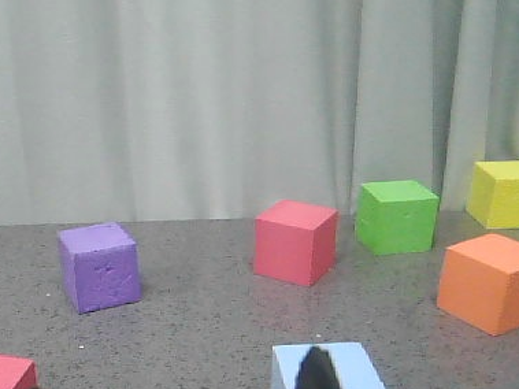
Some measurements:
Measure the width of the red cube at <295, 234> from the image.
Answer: 7.8 centimeters
